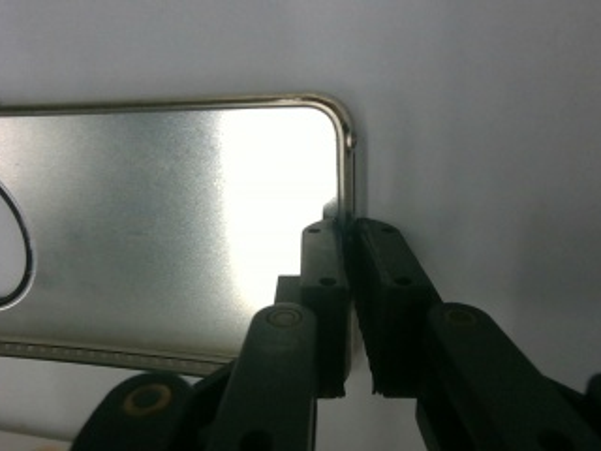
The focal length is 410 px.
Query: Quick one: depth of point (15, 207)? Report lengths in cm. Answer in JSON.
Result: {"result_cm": 13.2}
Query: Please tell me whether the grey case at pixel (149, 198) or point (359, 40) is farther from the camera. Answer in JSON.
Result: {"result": "grey case at pixel (149, 198)"}
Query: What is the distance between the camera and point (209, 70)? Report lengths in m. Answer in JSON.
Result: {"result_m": 0.102}
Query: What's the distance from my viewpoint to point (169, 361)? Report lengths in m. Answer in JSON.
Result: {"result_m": 0.124}
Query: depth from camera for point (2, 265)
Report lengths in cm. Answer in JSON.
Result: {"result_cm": 14.1}
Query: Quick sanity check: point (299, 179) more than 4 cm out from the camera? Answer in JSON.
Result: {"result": true}
